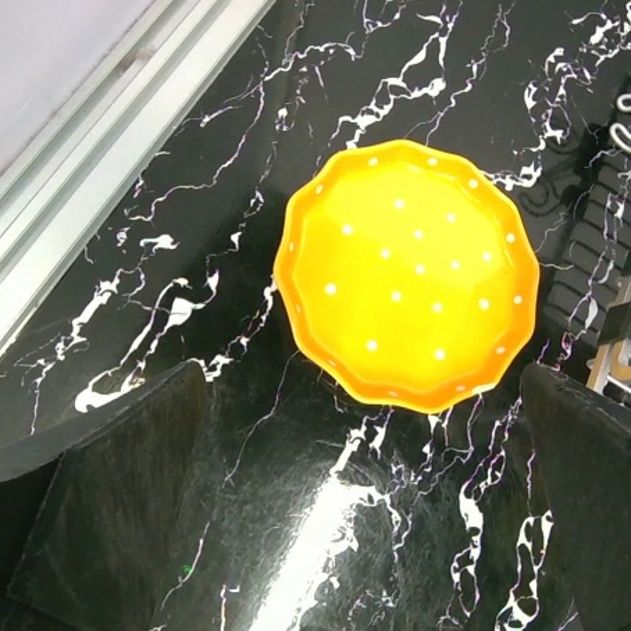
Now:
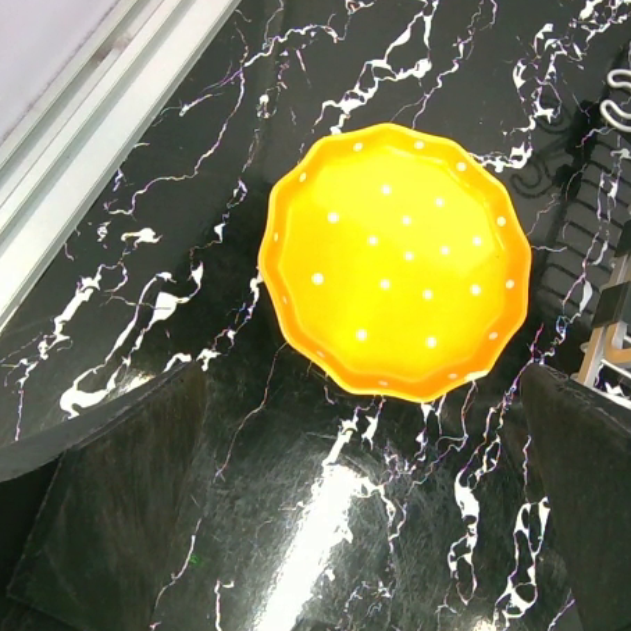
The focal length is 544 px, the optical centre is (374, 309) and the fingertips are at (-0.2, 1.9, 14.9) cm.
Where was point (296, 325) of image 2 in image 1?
[309, 334]
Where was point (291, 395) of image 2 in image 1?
[301, 403]
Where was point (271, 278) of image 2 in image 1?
[286, 287]
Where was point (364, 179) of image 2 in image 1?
[378, 194]
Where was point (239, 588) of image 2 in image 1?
[245, 593]
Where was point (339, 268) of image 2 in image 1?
[352, 280]
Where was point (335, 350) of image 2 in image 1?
[346, 360]
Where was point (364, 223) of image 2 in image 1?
[377, 236]
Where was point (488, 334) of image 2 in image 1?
[495, 348]
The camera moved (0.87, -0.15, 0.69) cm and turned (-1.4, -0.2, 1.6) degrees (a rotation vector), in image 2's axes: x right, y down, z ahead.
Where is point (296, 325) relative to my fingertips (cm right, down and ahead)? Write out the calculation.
Match in image 1: (309, 334)
Lens distortion: small, but there's too little parallax to triangulate reliably
Depth ~ 35.3 cm
Right of the camera = (x - centre x) * depth / focal length = (296 - 374) * 35.3 / 544 = -5.1 cm
Down from the camera = (y - centre y) * depth / focal length = (325 - 309) * 35.3 / 544 = 1.0 cm
Offset = (right, down, depth) - fingertips = (-5.1, 1.0, 35.3) - (-0.2, 1.9, 14.9) = (-4.9, -0.9, 20.4) cm
Between the fingers? no
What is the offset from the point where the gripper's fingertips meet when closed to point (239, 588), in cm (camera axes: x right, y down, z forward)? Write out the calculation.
Match in image 1: (245, 593)
Lens distortion: small
Corrected for the turn = (245, 593) rotated by (1.4, 0.2, -1.6) degrees = (256, 579)
Parallax in x = 256 - 239 = 17 px
Pixels from centre = 256 - 374 = -118 px
Depth = (focal length * move right - pixels from centre * move ahead) / parallax = (544 * 0.87 - (-118) * 0.69) / 17 = (473.28 - (-81.42)) / 17 = 554.7 / 17 = 32.6 cm
Right of the camera ~ -8.2 cm
Down from the camera ~ 16.9 cm
Offset = (right, down, depth) - fingertips = (-8.2, 16.9, 32.6) - (-0.2, 1.9, 14.9) = (-8.0, 15.0, 17.7) cm
Between the fingers? no
